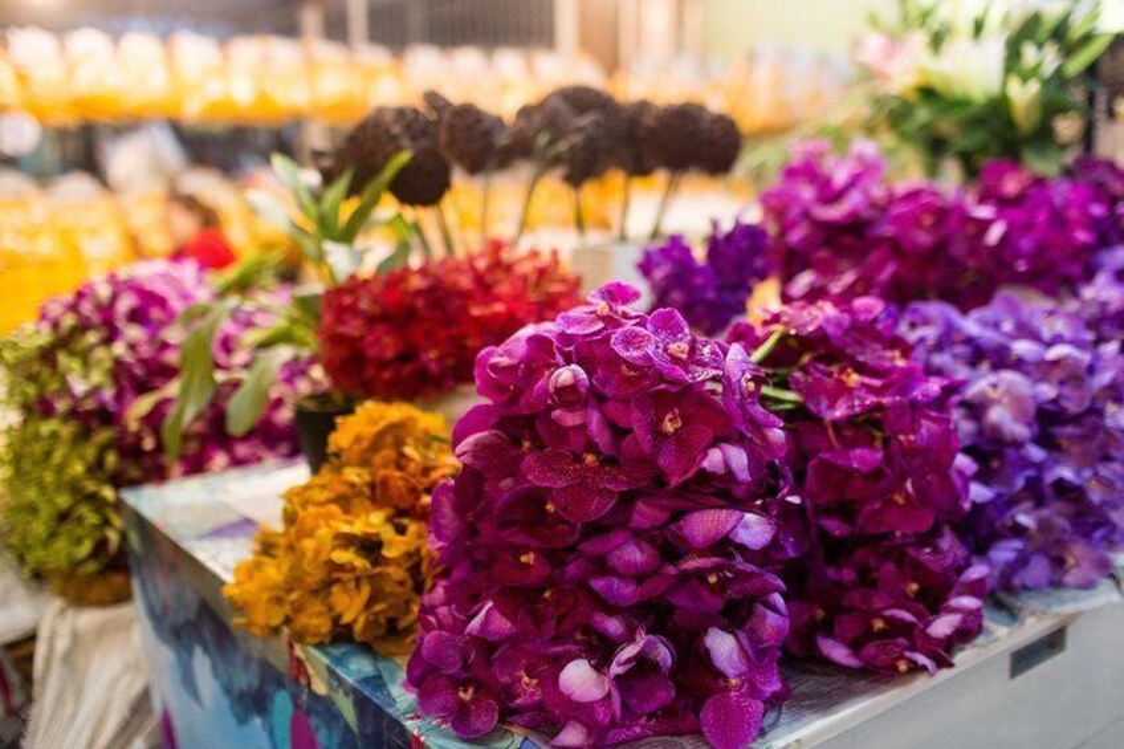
What's nearer the camera in this picture, the violet orchid bunch @ x=870, y=491 or the long green leaf @ x=194, y=378? The violet orchid bunch
What's the long green leaf @ x=194, y=378's width? 0.04 m
Sanity check: how long is the long green leaf @ x=194, y=378 really? 0.18 m
What is the Euclidean distance between the yellow flower bunch @ x=353, y=536 and the violet orchid bunch @ x=870, y=491? 0.44 m
